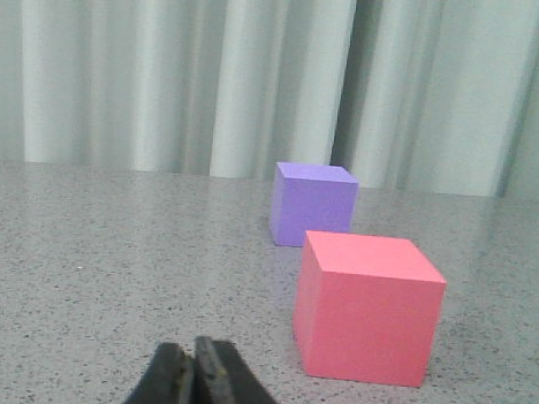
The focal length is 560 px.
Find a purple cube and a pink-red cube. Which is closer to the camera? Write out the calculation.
Purple cube: at (312, 195), depth ≈ 46.6 cm
Pink-red cube: at (369, 294), depth ≈ 27.6 cm
Comparison: 27.6 < 46.6
Closer: pink-red cube
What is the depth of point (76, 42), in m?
0.67
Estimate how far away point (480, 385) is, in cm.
29.9
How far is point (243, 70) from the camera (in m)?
0.65
